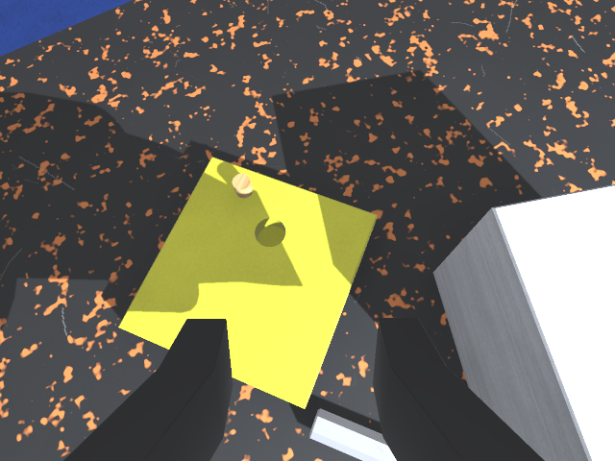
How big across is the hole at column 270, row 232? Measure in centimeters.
1.1
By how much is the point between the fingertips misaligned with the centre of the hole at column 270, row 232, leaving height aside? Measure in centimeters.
4.6
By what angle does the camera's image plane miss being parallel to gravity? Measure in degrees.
69
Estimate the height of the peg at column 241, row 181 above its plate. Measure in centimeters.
0.7
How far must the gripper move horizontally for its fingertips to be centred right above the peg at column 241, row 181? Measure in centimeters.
6.5
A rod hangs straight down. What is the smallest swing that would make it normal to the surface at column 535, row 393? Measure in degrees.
90
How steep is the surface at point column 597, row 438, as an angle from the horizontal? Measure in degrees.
0
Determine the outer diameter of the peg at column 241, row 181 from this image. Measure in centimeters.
0.6
